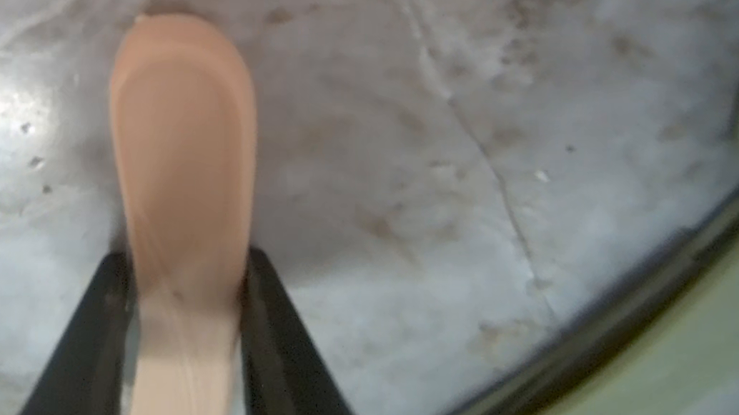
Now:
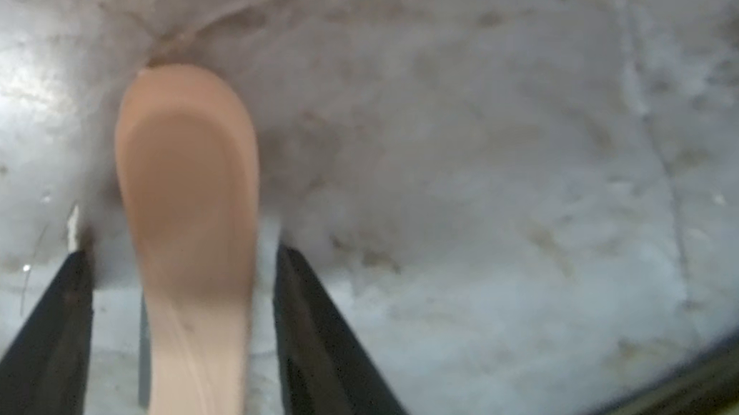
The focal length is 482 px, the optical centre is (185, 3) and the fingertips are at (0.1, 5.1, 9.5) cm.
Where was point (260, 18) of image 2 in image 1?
[56, 32]
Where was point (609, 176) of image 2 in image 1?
[430, 161]
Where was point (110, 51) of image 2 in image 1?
out of view
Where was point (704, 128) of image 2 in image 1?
[510, 107]
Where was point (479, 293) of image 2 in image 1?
[331, 287]
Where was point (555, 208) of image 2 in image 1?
[385, 197]
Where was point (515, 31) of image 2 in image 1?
[305, 26]
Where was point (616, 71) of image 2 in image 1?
[412, 58]
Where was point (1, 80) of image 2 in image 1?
out of view
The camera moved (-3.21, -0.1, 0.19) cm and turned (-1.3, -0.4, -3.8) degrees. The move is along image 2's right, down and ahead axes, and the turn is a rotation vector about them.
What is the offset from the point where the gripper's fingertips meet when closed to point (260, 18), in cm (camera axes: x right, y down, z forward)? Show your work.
In image 1: (56, 32)
Lens distortion: small
With the camera's turn undone = (56, 32) rotated by (1.3, 0.4, 3.8) degrees = (58, 13)
Shift in x = 58 - 260 = -202 px
Pixels from centre = 58 - 185 = -127 px
Depth = (focal length × move right - pixels from centre × move ahead) / shift = (482 × (-3.21) - (-127) × 0.19) / (-202) = (-1547.22 - (-24.13)) / (-202) = -1523.09 / (-202) = 7.5 cm
Right of the camera = (x - centre x) × depth / focal length = (260 - 185) × 7.5 / 482 = 1.2 cm
Down from the camera = (y - centre y) × depth / focal length = (18 - 3) × 7.5 / 482 = 0.2 cm
Offset = (right, down, depth) - fingertips = (1.2, 0.2, 7.5) - (0.1, 5.1, 9.5) = (1.1, -4.9, -2.0) cm
Between the fingers? no
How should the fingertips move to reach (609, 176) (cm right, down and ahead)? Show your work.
In image 1: (430, 161)
Lens distortion: small
With the camera's turn undone = (430, 161) rotated by (1.3, 0.4, 3.8) degrees = (422, 165)
Shift in x = 422 - 609 = -187 px
Pixels from centre = 422 - 185 = 237 px
Depth = (focal length × move right - pixels from centre × move ahead) / shift = (482 × (-3.21) - 237 × 0.19) / (-187) = (-1547.22 - 45.03) / (-187) = -1592.25 / (-187) = 8.5 cm
Right of the camera ≈ 7.5 cm
Down from the camera ≈ 2.9 cm
Offset = (right, down, depth) - fingertips = (7.5, 2.9, 8.5) - (0.1, 5.1, 9.5) = (7.4, -2.2, -1.0) cm
Between the fingers? no
